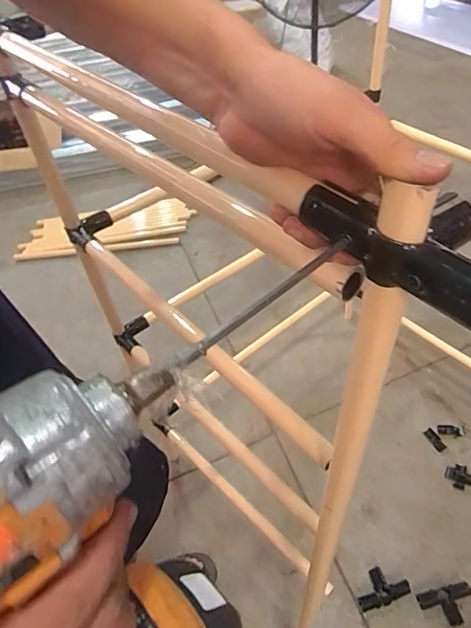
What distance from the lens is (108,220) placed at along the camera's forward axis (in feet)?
2.899

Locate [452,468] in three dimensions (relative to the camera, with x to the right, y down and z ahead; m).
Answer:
(0.672, 0.475, 1.339)

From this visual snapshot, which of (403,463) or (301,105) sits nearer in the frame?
(301,105)

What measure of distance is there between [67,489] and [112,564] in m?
0.058

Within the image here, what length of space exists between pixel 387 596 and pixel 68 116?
1.248m

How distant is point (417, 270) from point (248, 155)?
0.443 feet

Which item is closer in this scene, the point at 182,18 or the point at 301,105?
the point at 301,105

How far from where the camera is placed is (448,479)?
1.321 meters

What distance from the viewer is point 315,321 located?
178.8cm

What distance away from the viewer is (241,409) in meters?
1.582

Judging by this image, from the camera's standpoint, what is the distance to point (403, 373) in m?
1.572

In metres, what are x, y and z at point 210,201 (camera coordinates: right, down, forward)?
(-0.020, -0.101, 0.411)

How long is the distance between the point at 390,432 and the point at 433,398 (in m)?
0.213

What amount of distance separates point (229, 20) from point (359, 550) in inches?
51.18

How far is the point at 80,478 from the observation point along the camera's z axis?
0.525ft

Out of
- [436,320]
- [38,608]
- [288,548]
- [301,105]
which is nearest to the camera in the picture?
[38,608]

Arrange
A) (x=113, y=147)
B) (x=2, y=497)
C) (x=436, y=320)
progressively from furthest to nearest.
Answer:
(x=436, y=320) > (x=113, y=147) > (x=2, y=497)

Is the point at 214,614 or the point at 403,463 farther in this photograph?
the point at 403,463

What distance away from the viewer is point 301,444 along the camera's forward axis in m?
0.516

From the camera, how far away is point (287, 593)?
1170mm

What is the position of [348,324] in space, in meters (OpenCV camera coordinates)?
(0.445, 0.038, 1.739)

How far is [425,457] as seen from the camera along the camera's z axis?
1373 millimetres

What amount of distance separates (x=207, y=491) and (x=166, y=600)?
1172 mm
